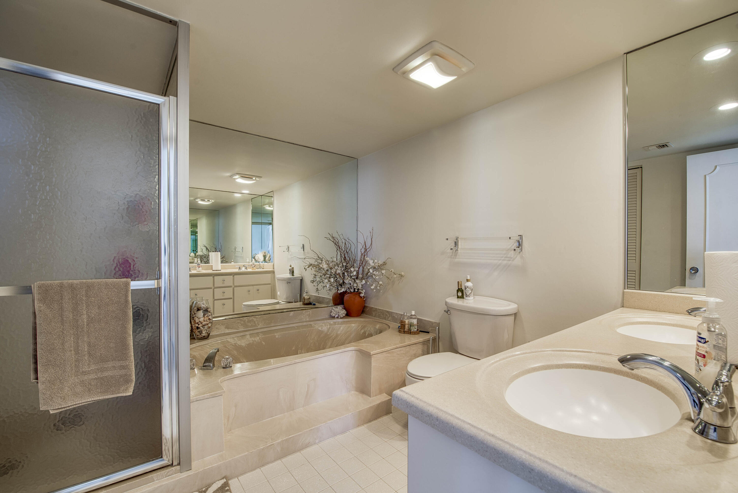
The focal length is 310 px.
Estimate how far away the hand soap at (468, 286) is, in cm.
224.8
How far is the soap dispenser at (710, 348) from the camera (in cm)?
65.3
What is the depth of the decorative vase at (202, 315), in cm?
244.6
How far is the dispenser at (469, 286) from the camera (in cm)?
224.8
